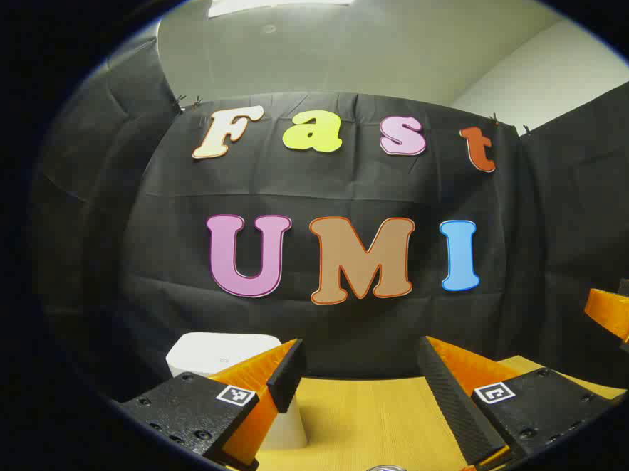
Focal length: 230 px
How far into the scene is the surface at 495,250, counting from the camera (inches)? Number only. 22.5
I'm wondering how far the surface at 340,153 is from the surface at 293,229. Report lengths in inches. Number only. 13.3
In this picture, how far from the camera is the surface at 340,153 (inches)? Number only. 28.6
